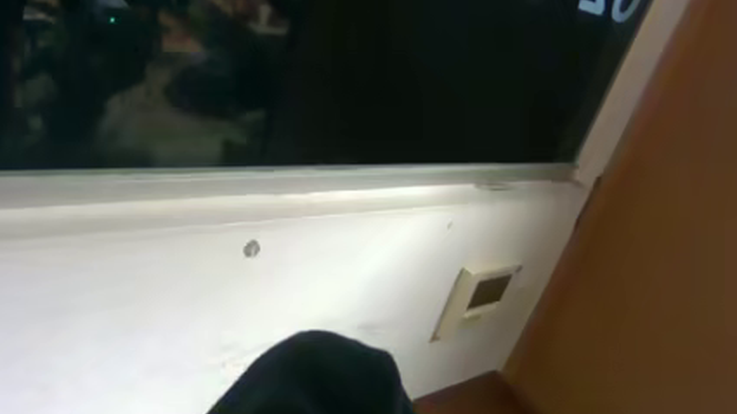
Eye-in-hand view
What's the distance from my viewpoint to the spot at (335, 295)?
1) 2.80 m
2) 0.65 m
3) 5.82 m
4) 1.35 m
2

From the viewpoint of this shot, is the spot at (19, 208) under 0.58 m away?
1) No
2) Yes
2

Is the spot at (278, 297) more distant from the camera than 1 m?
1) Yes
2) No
2

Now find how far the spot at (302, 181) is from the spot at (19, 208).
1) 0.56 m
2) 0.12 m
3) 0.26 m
3

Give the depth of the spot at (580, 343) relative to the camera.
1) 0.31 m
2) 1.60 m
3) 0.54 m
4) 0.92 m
4

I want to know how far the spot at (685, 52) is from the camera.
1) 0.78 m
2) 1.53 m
1

